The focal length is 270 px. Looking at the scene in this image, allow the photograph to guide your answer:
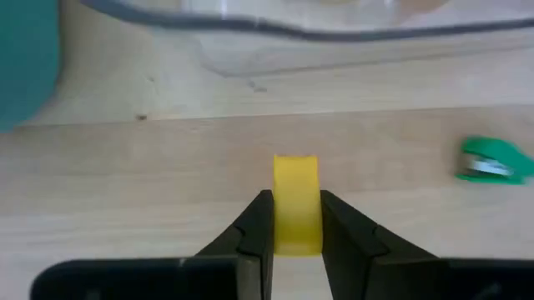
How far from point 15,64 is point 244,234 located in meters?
0.142

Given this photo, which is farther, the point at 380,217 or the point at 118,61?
the point at 380,217

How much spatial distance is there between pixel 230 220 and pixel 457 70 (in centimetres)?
15.2

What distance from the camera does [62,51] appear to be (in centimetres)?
13.2

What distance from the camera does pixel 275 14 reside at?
0.454ft

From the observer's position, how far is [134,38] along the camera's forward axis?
0.134 metres

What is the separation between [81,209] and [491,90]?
0.237 meters

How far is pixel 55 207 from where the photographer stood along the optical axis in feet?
0.465

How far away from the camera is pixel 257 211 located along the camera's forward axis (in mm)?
85

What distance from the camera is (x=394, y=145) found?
15.3 centimetres

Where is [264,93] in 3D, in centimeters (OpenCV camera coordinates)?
(-0.3, -3.2, 14.3)

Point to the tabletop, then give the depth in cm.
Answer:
(166,167), 14.4 cm

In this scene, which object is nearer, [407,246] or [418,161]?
[407,246]

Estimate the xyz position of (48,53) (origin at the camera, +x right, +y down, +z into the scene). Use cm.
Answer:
(-10.6, -4.8, 12.8)

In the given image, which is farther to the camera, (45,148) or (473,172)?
(473,172)

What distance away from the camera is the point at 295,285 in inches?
6.25

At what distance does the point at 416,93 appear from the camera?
0.491 feet
